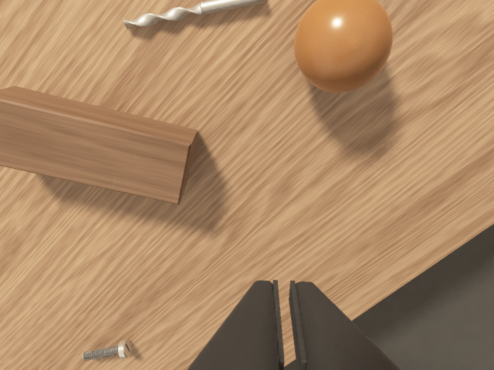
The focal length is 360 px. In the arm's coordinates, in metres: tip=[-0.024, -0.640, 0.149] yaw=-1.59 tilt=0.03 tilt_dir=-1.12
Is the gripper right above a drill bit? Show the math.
Drill bit: pixel (185, 11)
Spot straight below the gripper: (264, 166)
Error right in the picture ~ -0.038 m
Error up in the picture ~ 0.074 m
Picture right, in the arm's axes = (cos(yaw), sin(yaw)) = (cos(-1.59), sin(-1.59)) = (-0.019, -1.000)
Picture up, in the arm's axes = (-sin(yaw), cos(yaw)) = (1.000, -0.019)
Move = error right * picture right + error up * picture up = -0.038 * (-0.019, -1.000) + 0.074 * (1.000, -0.019) = (0.075, 0.037) m
Goal = tip + move = (-0.024, -0.640) + (0.075, 0.037) = (0.051, -0.603) m
Length of the move = sqrt(0.075**2 + 0.037**2) = 0.084 m
Lined up (within 0.02 m)? 0.084 >= 0.02, so no
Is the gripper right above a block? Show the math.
Block: pixel (94, 145)
Spot straight below the gripper: (264, 166)
Error right in the picture ~ -0.078 m
Error up in the picture ~ 0.018 m
Picture right, in the arm's axes = (cos(yaw), sin(yaw)) = (cos(-1.59), sin(-1.59)) = (-0.019, -1.000)
Picture up, in the arm's axes = (-sin(yaw), cos(yaw)) = (1.000, -0.019)
Move = error right * picture right + error up * picture up = -0.078 * (-0.019, -1.000) + 0.018 * (1.000, -0.019) = (0.019, 0.078) m
Goal = tip + move = (-0.024, -0.640) + (0.019, 0.078) = (-0.005, -0.562) m
Length of the move = sqrt(0.019**2 + 0.078**2) = 0.080 m
Lined up (within 0.02 m)? 0.080 >= 0.02, so no
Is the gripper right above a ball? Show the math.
Ball: pixel (343, 43)
Spot straight below the gripper: (264, 166)
Error right in the picture ~ 0.025 m
Error up in the picture ~ 0.063 m
Picture right, in the arm's axes = (cos(yaw), sin(yaw)) = (cos(-1.59), sin(-1.59)) = (-0.019, -1.000)
Picture up, in the arm's axes = (-sin(yaw), cos(yaw)) = (1.000, -0.019)
Move = error right * picture right + error up * picture up = 0.025 * (-0.019, -1.000) + 0.063 * (1.000, -0.019) = (0.063, -0.026) m
Goal = tip + move = (-0.024, -0.640) + (0.063, -0.026) = (0.039, -0.666) m
Length of the move = sqrt(0.063**2 + (-0.026)**2) = 0.068 m
Lined up (within 0.02 m)? 0.068 >= 0.02, so no
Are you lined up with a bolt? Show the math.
Bolt: pixel (109, 351)
Spot straight below the gripper: (264, 166)
Error right in the picture ~ -0.099 m
Error up in the picture ~ -0.131 m
Picture right, in the arm's axes = (cos(yaw), sin(yaw)) = (cos(-1.59), sin(-1.59)) = (-0.019, -1.000)
Picture up, in the arm's axes = (-sin(yaw), cos(yaw)) = (1.000, -0.019)
Move = error right * picture right + error up * picture up = -0.099 * (-0.019, -1.000) + (-0.131) * (1.000, -0.019) = (-0.129, 0.101) m
Goal = tip + move = (-0.024, -0.640) + (-0.129, 0.101) = (-0.153, -0.539) m
Length of the move = sqrt((-0.129)**2 + 0.101**2) = 0.164 m
Lined up (within 0.02 m)? 0.164 >= 0.02, so no
